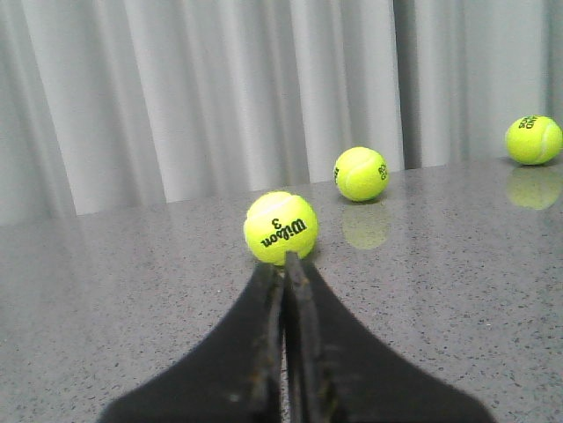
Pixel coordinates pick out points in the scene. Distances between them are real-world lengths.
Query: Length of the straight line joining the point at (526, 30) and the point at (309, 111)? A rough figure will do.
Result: I'd say 0.32 m.
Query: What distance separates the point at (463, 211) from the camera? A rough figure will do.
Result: The camera is 0.46 m from the point at (463, 211).
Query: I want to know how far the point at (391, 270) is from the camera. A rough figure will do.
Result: It's roughly 0.36 m from the lens.
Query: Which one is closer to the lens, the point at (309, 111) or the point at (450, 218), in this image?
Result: Closer: the point at (450, 218)
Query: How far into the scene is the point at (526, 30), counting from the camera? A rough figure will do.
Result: It's roughly 0.61 m from the lens.
